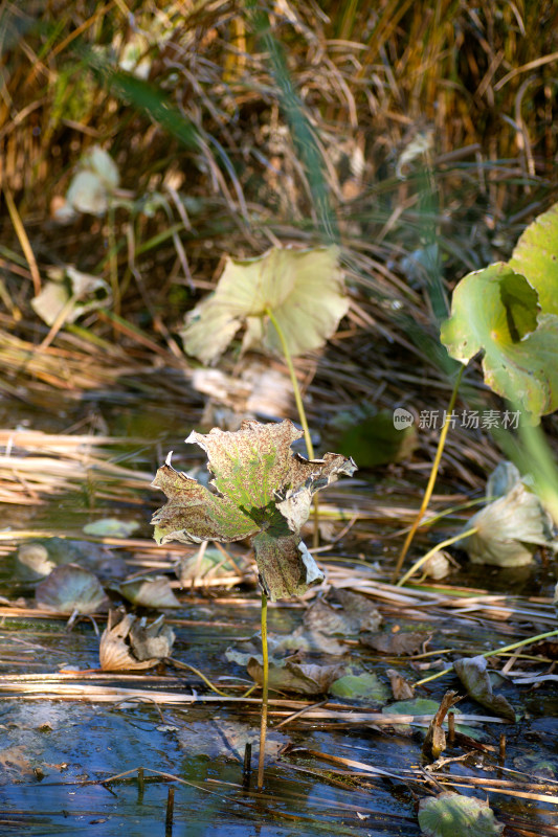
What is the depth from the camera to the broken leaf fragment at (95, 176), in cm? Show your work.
Edge pixels: (106, 151), (78, 212)
Real size parallel to the image plane ≈ 12.7 cm
Apparent size = √((106 - 78)² + (212 - 151)²) = 67 px
Focal length ≈ 3870 px
Distance = focal length · real size / apparent size = 3870 · 12.7 / 67 = 733.6 cm
